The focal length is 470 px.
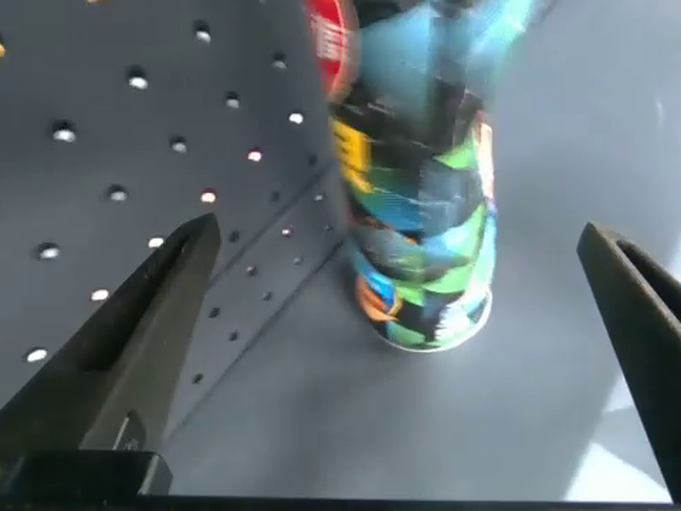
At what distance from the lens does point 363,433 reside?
7.96 inches

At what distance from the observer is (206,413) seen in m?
0.22

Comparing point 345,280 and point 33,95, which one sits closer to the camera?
point 33,95

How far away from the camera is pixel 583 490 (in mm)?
179

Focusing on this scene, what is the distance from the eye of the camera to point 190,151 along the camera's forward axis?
0.517 feet

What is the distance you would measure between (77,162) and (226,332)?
0.11 metres

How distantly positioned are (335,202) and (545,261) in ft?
0.38

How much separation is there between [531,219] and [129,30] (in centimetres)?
21.8

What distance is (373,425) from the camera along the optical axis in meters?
0.20

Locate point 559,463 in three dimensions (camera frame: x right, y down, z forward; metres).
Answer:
(0.091, 0.086, 0.186)

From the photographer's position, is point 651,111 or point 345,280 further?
point 651,111

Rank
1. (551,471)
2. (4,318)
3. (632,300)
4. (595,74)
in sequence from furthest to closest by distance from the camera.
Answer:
(595,74)
(551,471)
(4,318)
(632,300)

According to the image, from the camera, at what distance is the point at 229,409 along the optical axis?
0.712ft

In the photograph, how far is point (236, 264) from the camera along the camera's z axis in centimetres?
20.1

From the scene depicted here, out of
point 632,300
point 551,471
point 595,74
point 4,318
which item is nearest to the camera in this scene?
point 632,300

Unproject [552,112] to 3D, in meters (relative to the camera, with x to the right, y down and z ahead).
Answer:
(0.146, -0.098, 0.314)

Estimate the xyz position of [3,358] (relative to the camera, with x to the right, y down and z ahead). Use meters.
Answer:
(-0.097, 0.030, 0.137)

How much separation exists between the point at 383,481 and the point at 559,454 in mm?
74

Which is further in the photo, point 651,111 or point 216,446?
point 651,111

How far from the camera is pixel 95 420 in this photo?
0.07m

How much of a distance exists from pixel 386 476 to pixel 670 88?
0.33m

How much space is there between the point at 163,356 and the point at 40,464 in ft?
0.11

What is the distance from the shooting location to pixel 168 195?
0.16 meters
